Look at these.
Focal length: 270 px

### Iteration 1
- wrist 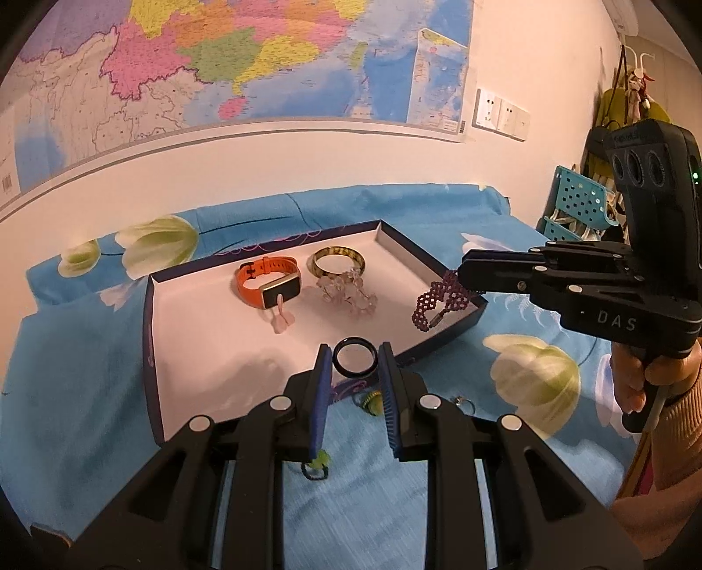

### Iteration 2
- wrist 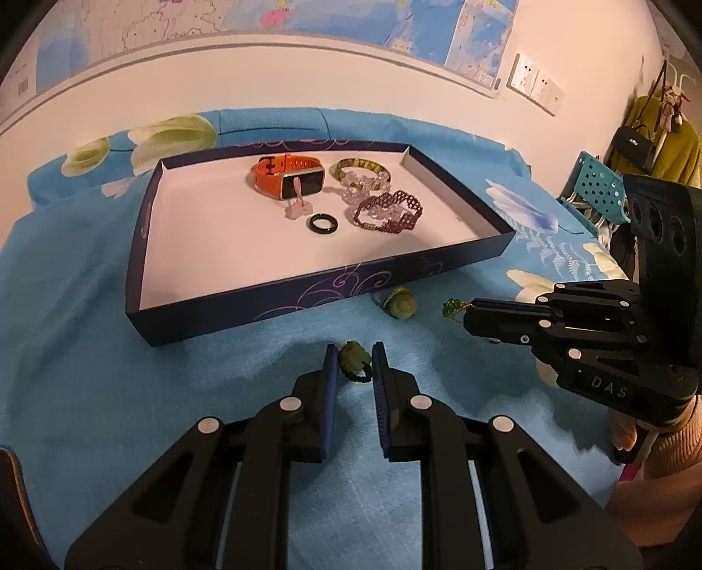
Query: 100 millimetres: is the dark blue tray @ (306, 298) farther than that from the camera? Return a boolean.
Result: True
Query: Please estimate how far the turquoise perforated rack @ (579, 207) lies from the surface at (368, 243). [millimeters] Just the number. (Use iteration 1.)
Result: 910
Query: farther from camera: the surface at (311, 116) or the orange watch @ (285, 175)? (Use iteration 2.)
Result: surface at (311, 116)
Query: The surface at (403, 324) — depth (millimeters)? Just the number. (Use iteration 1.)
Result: 254
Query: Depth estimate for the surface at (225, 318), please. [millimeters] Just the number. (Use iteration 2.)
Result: 128
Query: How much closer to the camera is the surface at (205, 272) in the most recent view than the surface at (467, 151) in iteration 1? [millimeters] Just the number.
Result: 339
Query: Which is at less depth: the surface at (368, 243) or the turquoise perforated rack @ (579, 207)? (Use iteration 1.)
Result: surface at (368, 243)
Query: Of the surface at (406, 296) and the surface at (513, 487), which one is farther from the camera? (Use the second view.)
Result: surface at (406, 296)
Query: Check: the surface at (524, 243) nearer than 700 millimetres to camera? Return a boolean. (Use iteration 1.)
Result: True
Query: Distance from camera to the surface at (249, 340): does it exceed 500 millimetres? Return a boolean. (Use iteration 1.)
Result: False
